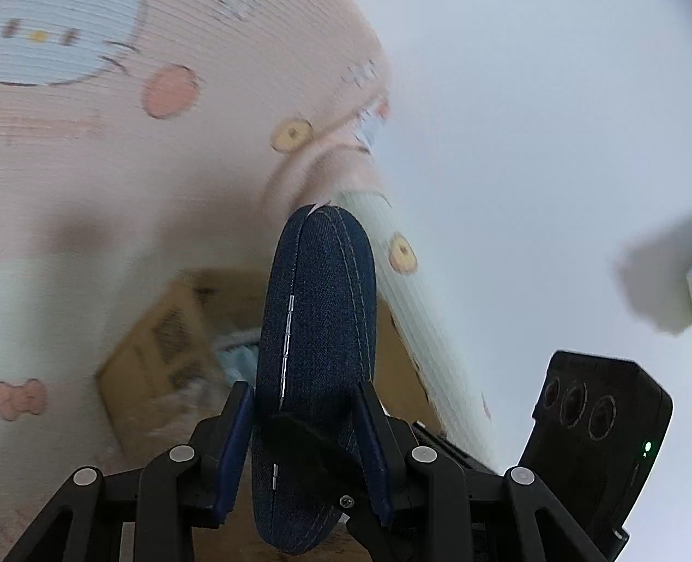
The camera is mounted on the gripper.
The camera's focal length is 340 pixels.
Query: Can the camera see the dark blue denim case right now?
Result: Yes
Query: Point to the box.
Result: 151,368
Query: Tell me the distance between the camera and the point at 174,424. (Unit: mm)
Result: It's about 184 mm away.
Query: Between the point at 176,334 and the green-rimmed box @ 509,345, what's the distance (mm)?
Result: This image doesn't seem to have a green-rimmed box in it.
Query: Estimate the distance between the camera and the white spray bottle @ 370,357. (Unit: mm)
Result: I don't see a white spray bottle.
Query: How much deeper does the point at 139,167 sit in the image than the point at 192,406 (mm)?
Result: Roughly 131 mm farther from the camera.
